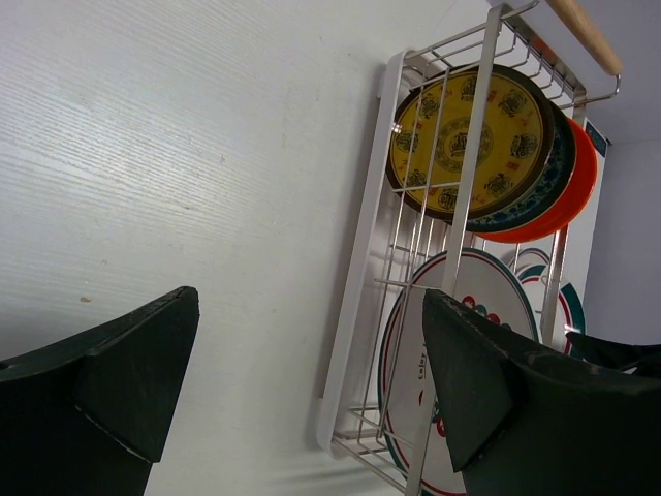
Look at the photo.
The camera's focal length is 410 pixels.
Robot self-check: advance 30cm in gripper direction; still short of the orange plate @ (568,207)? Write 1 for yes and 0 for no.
0
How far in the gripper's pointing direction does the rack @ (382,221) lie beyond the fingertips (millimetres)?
Around 225mm.
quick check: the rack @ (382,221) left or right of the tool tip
Right.
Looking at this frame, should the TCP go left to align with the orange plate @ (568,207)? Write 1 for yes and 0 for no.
0
